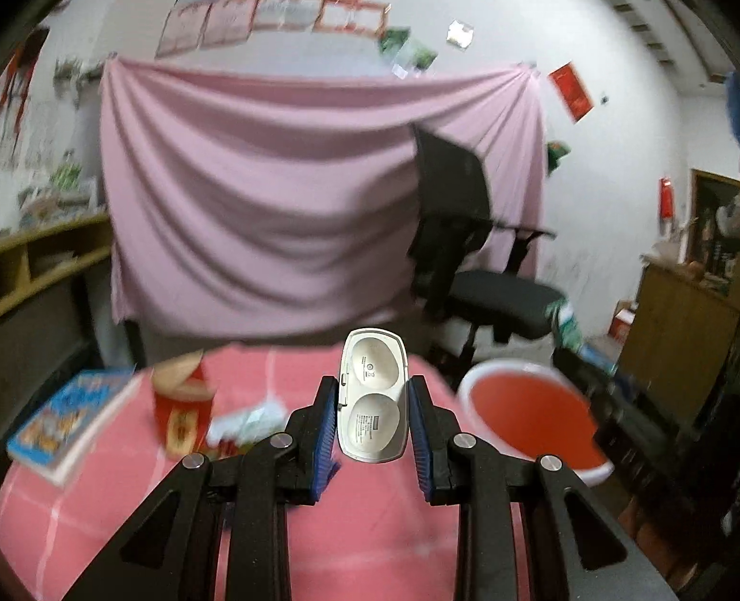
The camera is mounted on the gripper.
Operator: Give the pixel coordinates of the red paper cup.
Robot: 184,404
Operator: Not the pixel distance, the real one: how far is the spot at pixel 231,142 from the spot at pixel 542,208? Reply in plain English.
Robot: Looks like 1326 mm.
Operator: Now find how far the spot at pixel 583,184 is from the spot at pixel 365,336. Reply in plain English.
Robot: Approximately 1854 mm.
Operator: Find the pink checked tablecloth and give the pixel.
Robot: 368,523
